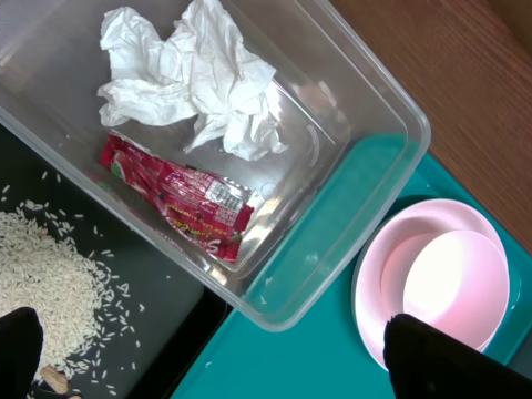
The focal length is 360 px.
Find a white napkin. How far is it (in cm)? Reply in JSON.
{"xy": [185, 77], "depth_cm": 26.2}
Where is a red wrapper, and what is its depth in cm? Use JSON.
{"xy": [200, 201], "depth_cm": 30.5}
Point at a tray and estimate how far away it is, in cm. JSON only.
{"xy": [318, 365], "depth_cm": 35.8}
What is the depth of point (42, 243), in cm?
29.2
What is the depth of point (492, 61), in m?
0.390
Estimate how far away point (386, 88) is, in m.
0.247
